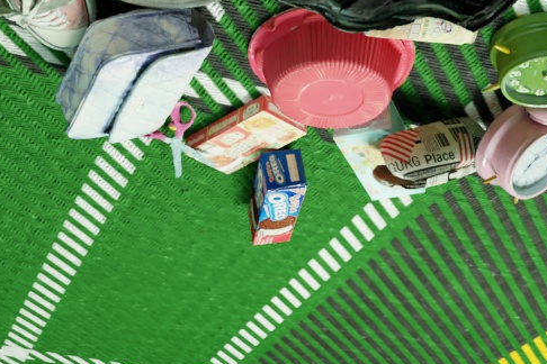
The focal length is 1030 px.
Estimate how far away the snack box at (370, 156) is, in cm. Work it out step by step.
Edge pixels: (370, 122), (406, 196)
Physical span ≈ 10.4 cm
Span in the image = √((406 − 370)² + (196 − 122)²) = 82 px
Distance from the camera = focal length × physical span ÷ span in the image = 1030 × 10.4 ÷ 82 = 130.6 cm
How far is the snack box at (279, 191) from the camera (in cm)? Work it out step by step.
Edge pixels: (278, 149), (278, 243)
Physical span ≈ 12.5 cm
Span in the image = 243 − 149 = 94 px
Distance from the camera = focal length × physical span ÷ span in the image = 1030 × 12.5 ÷ 94 = 137.0 cm
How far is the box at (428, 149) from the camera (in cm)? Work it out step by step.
Edge pixels: (374, 168), (478, 144)
Physical span ≈ 12.9 cm
Span in the image = √((478 − 374)² + (168 − 144)²) = 107 px
Distance from the camera = focal length × physical span ÷ span in the image = 1030 × 12.9 ÷ 107 = 124.2 cm
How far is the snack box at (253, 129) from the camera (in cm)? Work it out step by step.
Edge pixels: (187, 143), (306, 130)
Physical span ≈ 15.2 cm
Span in the image = √((306 − 187)² + (143 − 130)²) = 120 px
Distance from the camera = focal length × physical span ÷ span in the image = 1030 × 15.2 ÷ 120 = 130.5 cm
